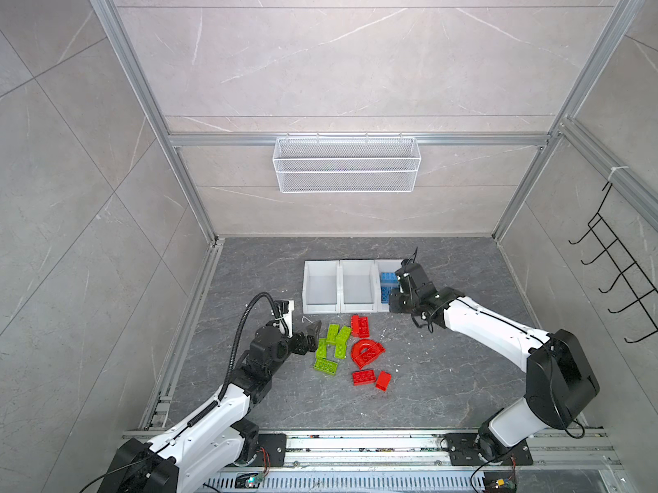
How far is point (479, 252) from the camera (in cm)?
118.8
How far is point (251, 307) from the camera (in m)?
0.60
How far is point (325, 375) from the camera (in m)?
0.87
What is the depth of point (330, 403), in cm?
82.5
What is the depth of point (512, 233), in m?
1.22
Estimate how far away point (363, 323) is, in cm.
96.4
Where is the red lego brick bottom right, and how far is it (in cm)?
(383, 381), 86.3 cm
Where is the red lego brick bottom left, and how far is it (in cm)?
(359, 377), 85.4 cm
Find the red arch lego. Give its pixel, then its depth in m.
(364, 352), 0.894 m
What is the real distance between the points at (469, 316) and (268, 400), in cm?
58.8
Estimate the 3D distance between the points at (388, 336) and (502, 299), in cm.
43.9
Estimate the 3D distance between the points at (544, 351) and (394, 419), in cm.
46.6
